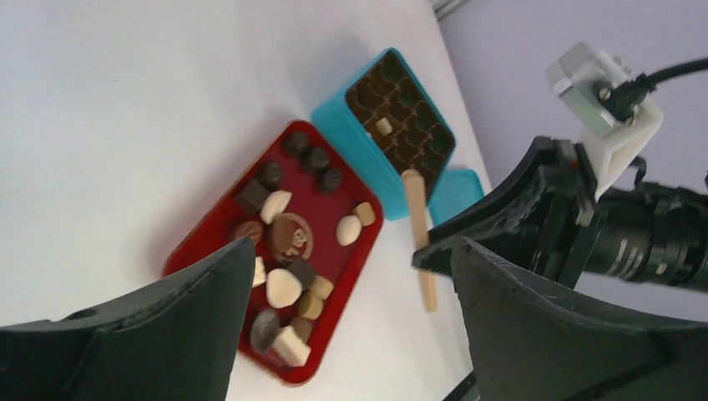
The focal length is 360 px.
[INFO] gripper lateral delta to the red tray at (318, 209): left by 4 centimeters
[INFO] the chocolate at (269, 175) distance (gripper tips): 22 centimeters
